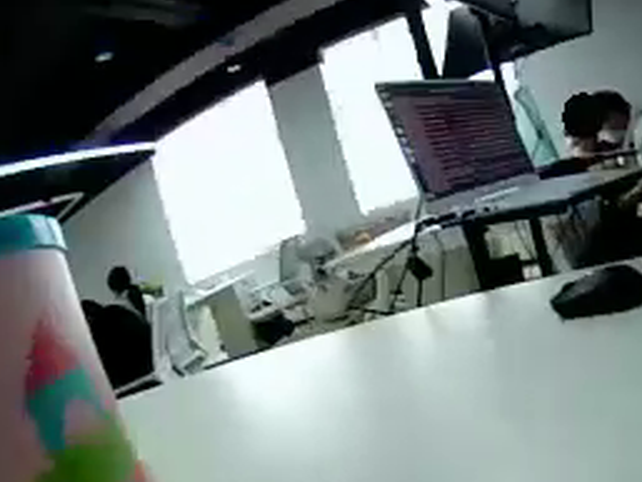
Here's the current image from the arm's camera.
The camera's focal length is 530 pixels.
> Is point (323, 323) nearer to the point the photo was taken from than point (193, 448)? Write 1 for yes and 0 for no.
0
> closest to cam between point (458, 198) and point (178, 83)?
point (458, 198)
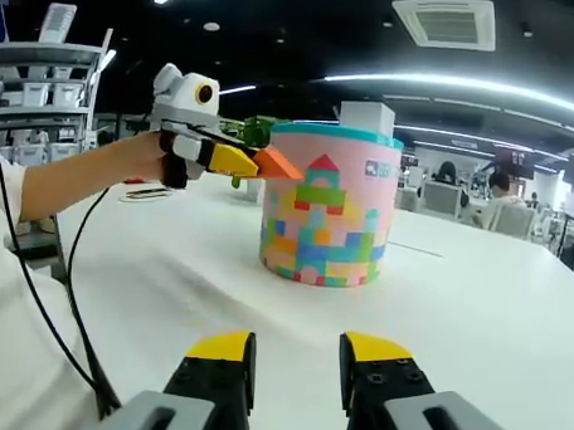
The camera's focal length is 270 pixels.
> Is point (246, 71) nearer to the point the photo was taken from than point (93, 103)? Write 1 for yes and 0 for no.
0
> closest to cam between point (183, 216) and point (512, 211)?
point (183, 216)
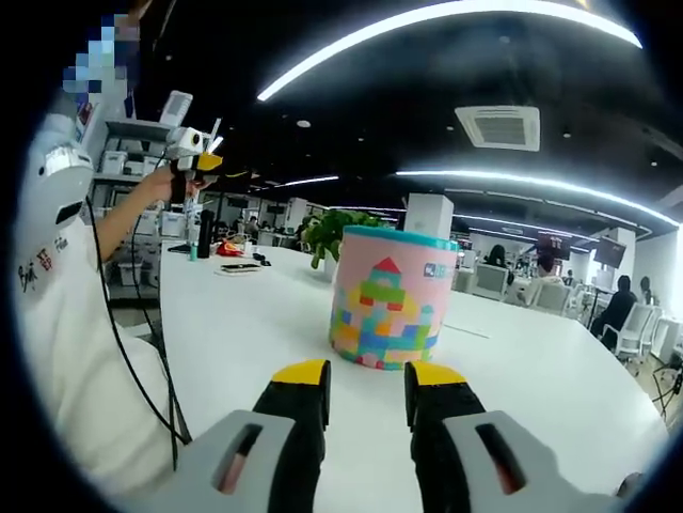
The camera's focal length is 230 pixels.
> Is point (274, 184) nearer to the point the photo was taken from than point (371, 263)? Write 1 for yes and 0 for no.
0
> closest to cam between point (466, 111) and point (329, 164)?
point (466, 111)
